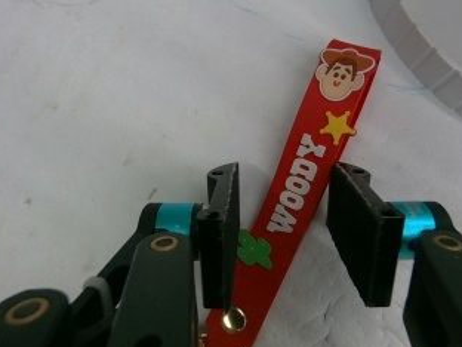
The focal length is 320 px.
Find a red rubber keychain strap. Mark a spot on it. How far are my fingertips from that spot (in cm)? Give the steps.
Where the fingertips would meet: pixel (276, 196), depth ≈ 11.2 cm
Red rubber keychain strap: pixel (322, 129), depth ≈ 10.2 cm
Forward = object depth − fingertip depth = 10.2 − 11.2 = -1.0 cm
Right of the fingertips ≈ 1.3 cm
Down from the fingertips ≈ -2.2 cm
Distance = √(forward² + right² + down²) = √((-1.0)² + 1.3² + (-2.2)²) = 2.7 cm
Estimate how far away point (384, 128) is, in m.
0.11
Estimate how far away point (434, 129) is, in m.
0.11
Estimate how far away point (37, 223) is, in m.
0.11
